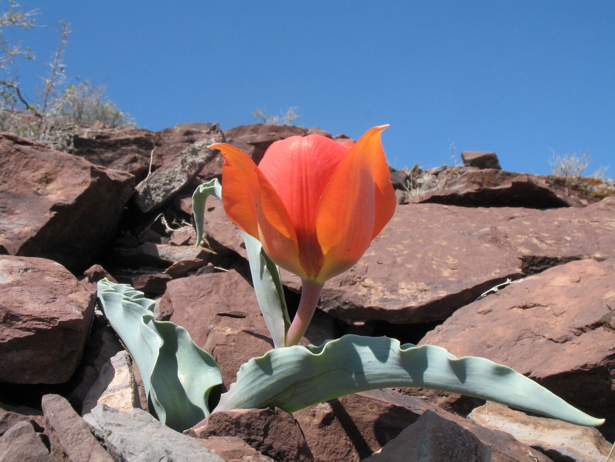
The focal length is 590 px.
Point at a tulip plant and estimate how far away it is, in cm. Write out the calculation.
Location: (308, 244)
Endpoints: (102, 281), (600, 421)
Span in pixels = sqrt((600 - 102)^2 + (421 - 281)^2) = 517 px
True span: about 18.3 cm
Distance from the camera = focal length * true span / span in pixels = 590 * 18.3 / 517 = 20.9 cm
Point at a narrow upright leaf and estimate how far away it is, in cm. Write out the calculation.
Location: (256, 268)
Endpoints: (201, 185), (287, 330)
Span in pixels = sqrt((287 - 201)^2 + (330 - 185)^2) = 169 px
True span: about 7.2 cm
Distance from the camera = focal length * true span / span in pixels = 590 * 7.2 / 169 = 25.1 cm
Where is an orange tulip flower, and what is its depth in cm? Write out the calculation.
Location: (310, 206)
Endpoints: (243, 230), (389, 175)
Span in pixels = sqrt((389 - 243)^2 + (230 - 175)^2) = 156 px
True span: about 5.4 cm
Distance from the camera = focal length * true span / span in pixels = 590 * 5.4 / 156 = 20.4 cm
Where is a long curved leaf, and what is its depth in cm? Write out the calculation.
Location: (383, 369)
Endpoints: (239, 372), (601, 421)
Span in pixels = sqrt((601 - 239)^2 + (421 - 372)^2) = 365 px
True span: about 12.8 cm
Distance from the camera = focal length * true span / span in pixels = 590 * 12.8 / 365 = 20.7 cm
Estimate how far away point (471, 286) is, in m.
0.380
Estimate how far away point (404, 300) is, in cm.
36.9
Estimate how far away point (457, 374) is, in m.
0.198
